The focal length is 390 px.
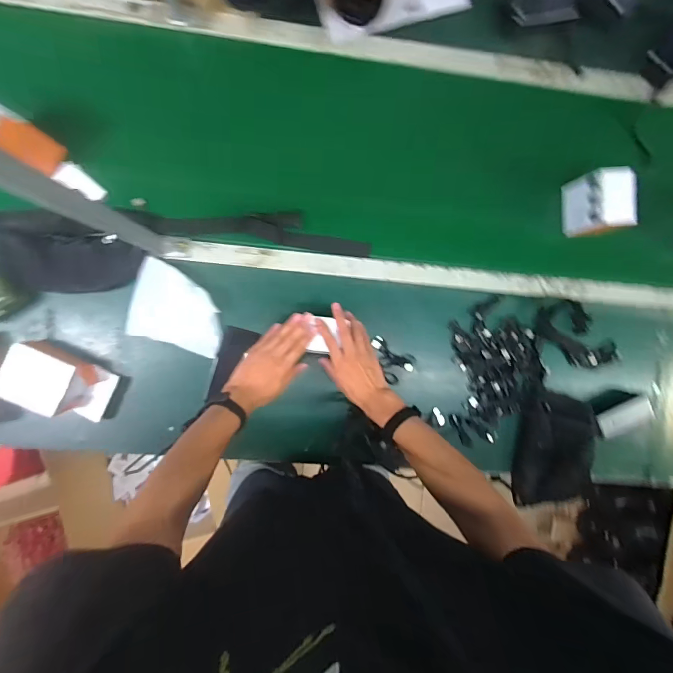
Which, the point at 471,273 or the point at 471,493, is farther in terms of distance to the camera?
the point at 471,273

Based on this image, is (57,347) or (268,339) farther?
(57,347)

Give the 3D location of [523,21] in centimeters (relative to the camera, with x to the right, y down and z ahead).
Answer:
(36.2, -60.9, 75.1)

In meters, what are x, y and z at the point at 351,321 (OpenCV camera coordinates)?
(0.027, -0.027, 0.687)

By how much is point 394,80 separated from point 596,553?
156.9 cm

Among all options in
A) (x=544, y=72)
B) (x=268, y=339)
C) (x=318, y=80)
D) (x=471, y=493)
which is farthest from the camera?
(x=318, y=80)

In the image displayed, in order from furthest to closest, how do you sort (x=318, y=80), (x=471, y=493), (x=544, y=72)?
(x=318, y=80) → (x=544, y=72) → (x=471, y=493)

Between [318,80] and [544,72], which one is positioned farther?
[318,80]

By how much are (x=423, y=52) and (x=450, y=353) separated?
0.727m

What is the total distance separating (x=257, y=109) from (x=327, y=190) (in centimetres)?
29.9

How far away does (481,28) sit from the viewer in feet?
2.787

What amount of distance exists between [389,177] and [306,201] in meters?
0.284

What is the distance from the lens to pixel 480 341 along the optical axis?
0.793 metres

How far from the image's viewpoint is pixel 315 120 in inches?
45.16

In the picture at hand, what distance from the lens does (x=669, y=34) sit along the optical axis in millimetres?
766

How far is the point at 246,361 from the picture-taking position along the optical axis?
0.652 metres

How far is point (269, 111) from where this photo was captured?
1.140 metres

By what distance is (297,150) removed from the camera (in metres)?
1.188

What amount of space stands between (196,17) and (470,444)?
38.52 inches

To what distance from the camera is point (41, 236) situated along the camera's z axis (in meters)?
0.724

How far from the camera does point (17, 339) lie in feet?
2.392

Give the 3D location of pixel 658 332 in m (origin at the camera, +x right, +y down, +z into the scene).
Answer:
(0.675, -0.008, 0.814)

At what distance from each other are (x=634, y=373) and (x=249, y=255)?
2.746 ft
